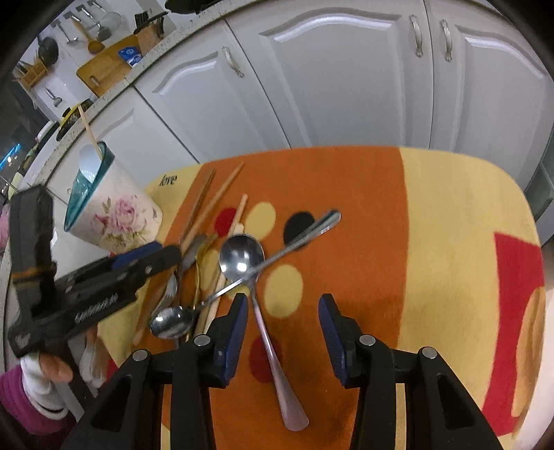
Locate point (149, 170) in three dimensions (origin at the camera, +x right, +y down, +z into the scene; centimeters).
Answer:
(-48.2, -28.3, 65.6)

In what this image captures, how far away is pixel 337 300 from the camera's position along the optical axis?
0.459 feet

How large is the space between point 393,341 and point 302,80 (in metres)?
0.563

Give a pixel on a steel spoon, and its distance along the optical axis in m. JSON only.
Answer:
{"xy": [242, 260], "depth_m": 0.166}

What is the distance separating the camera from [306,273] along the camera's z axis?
15.7cm

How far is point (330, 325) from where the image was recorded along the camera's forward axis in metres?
0.093

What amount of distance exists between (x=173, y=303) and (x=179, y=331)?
0.036m

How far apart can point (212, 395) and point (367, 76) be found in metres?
0.614

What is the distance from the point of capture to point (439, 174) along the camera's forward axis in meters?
0.147

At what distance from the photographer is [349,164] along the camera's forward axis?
18.8cm

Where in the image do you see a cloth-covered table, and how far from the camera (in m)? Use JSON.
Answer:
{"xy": [450, 207], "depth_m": 0.132}

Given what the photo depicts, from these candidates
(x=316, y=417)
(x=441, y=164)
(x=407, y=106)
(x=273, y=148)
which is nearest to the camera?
(x=316, y=417)

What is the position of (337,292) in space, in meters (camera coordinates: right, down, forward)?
(0.041, 0.032, 0.142)

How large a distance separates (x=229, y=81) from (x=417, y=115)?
0.515 meters

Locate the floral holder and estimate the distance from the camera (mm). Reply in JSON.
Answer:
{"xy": [114, 215], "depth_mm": 190}

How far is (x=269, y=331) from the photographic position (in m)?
0.147

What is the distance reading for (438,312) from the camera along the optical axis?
0.108 meters

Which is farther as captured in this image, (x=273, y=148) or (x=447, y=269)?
(x=273, y=148)

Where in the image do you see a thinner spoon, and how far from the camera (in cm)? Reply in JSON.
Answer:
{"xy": [307, 234], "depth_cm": 17.0}

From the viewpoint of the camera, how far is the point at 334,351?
80mm

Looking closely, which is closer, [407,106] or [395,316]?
[395,316]
